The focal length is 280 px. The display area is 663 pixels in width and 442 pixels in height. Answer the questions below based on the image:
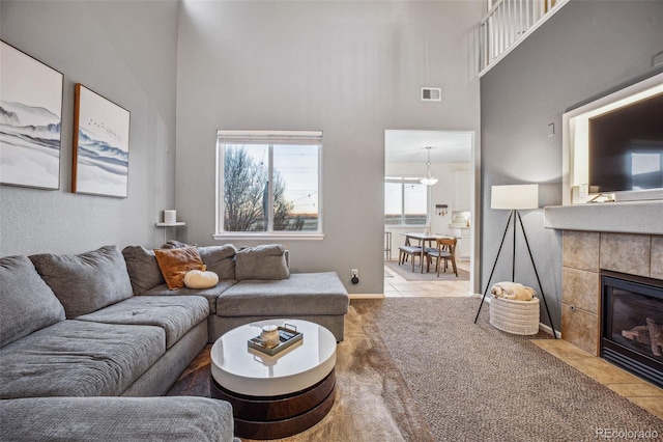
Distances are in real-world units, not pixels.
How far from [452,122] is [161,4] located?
3875 mm

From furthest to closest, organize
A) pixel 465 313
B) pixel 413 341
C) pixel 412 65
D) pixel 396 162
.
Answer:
pixel 396 162, pixel 412 65, pixel 465 313, pixel 413 341

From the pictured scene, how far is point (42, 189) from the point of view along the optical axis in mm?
1966

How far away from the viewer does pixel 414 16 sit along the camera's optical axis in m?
3.80

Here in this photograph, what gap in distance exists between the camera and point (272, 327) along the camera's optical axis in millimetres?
1652

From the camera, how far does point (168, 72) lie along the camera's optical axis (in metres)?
3.46

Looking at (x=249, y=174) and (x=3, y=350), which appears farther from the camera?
(x=249, y=174)

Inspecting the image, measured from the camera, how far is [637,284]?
1.98 m

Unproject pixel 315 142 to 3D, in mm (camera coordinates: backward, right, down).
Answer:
(-3816, -218, -1060)

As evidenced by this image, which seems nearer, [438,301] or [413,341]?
[413,341]

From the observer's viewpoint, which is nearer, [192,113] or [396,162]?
[192,113]

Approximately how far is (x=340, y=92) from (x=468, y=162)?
502cm

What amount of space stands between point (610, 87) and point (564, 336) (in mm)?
2110

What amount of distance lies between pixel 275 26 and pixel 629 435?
491cm

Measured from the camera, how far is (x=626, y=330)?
2.07 m

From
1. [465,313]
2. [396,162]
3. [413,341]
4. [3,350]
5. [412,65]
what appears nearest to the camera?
[3,350]

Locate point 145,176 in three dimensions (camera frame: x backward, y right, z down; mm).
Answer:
(-3111, -2055, -487)

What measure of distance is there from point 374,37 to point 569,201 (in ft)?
10.0

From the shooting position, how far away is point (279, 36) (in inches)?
148

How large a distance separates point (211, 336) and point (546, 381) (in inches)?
101

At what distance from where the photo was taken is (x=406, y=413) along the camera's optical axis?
160 centimetres

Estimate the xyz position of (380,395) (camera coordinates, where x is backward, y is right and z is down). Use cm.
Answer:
(-176, 31, 109)

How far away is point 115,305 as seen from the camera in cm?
212
